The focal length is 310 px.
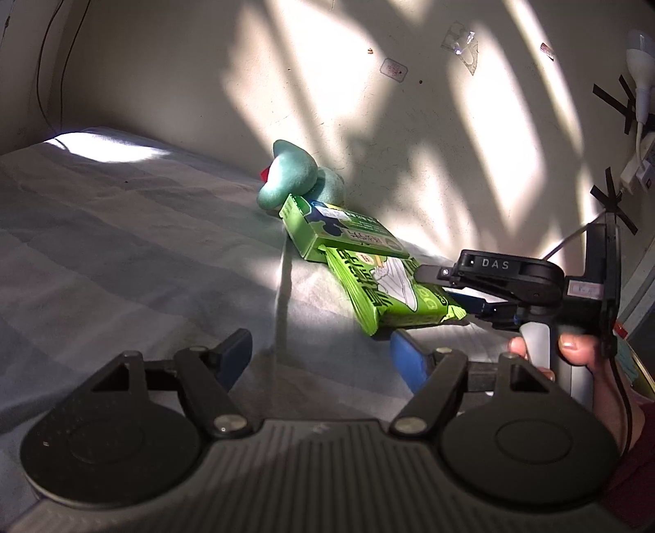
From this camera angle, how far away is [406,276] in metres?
0.28

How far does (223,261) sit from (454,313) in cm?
21.6

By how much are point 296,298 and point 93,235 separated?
165mm

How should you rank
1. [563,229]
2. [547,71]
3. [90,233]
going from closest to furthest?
[90,233], [547,71], [563,229]

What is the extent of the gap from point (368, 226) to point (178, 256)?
20.8 centimetres

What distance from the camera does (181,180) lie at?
315 mm

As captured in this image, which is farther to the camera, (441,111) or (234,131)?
(234,131)

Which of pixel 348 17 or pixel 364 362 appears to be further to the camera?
pixel 348 17

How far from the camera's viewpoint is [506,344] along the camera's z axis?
0.954ft

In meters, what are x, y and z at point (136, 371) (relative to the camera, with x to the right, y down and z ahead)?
(-0.056, 0.033, 0.077)

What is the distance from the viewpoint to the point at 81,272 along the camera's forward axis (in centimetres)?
15.3

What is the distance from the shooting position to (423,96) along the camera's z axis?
0.35 meters

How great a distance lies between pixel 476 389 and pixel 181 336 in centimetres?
14.5

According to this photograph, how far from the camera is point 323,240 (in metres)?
0.26

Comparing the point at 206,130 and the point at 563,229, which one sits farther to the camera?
the point at 563,229

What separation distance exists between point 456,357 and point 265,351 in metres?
0.11

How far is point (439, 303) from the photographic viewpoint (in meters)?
0.26

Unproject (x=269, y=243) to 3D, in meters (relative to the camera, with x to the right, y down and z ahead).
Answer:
(-0.046, -0.019, 0.275)

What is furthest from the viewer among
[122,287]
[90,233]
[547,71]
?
[547,71]

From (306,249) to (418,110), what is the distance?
10.21 inches

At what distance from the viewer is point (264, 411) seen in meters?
0.14

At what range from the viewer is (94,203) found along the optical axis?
0.21m

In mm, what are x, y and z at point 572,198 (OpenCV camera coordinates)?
(448, -116, 393)
